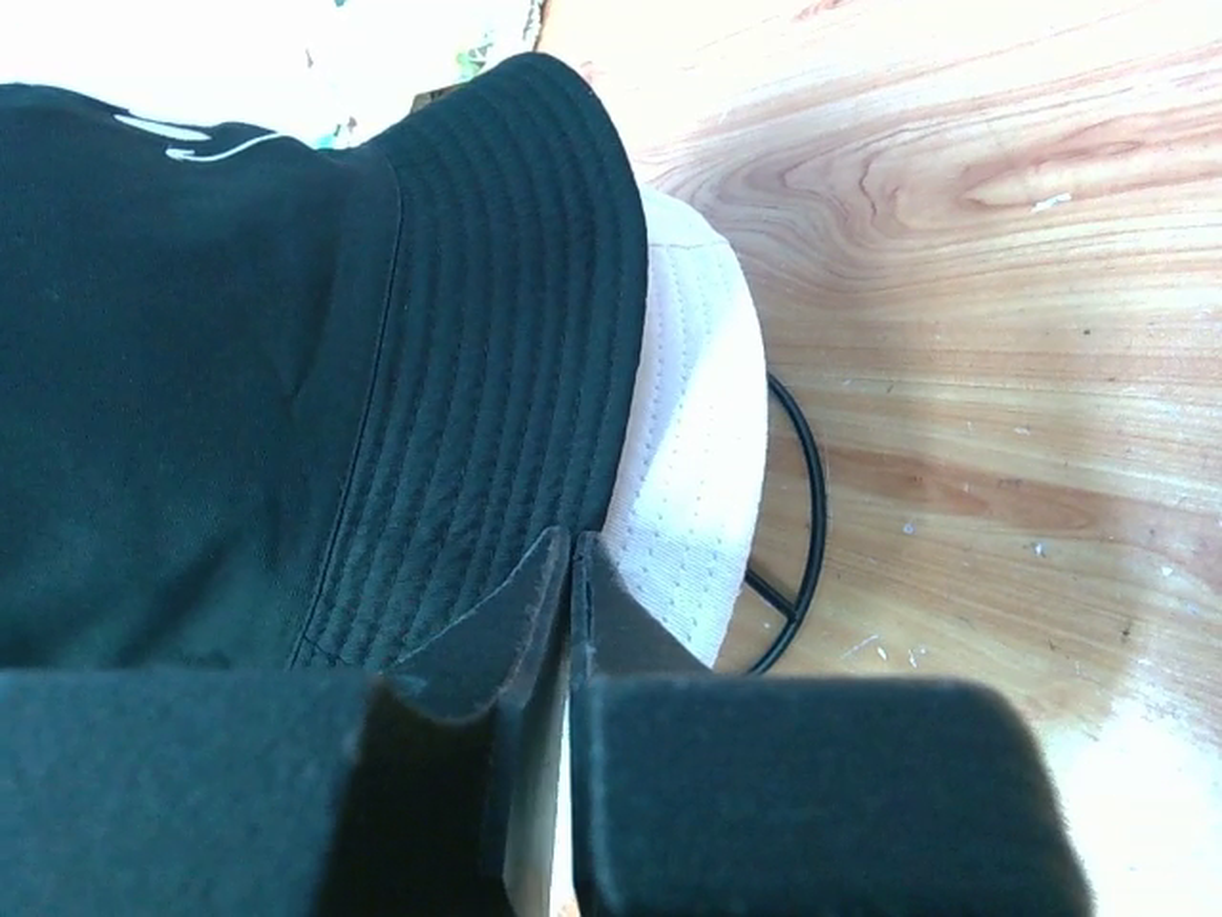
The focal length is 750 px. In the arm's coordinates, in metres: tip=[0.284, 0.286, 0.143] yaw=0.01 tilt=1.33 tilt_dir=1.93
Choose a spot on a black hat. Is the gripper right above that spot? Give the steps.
Black hat: pixel (312, 383)
Where the gripper would land: (937, 589)
Offset right in the picture ≈ -0.031 m
Offset up in the picture ≈ 0.035 m
Picture right, in the arm's axes = (cos(yaw), sin(yaw)) = (cos(0.01), sin(0.01)) = (1.000, 0.010)
Picture up, in the arm's axes = (-sin(yaw), cos(yaw)) = (-0.010, 1.000)
Move = offset right · picture right + offset up · picture up = -0.031 · (1.000, 0.010) + 0.035 · (-0.010, 1.000) = (-0.031, 0.035) m
Target = tip + move = (0.284, 0.286) + (-0.031, 0.035) = (0.253, 0.321) m
Distance to move = √((-0.031)² + 0.035²) = 0.047 m
Lined up (within 0.02 m)? 0.047 ≥ 0.02, so no
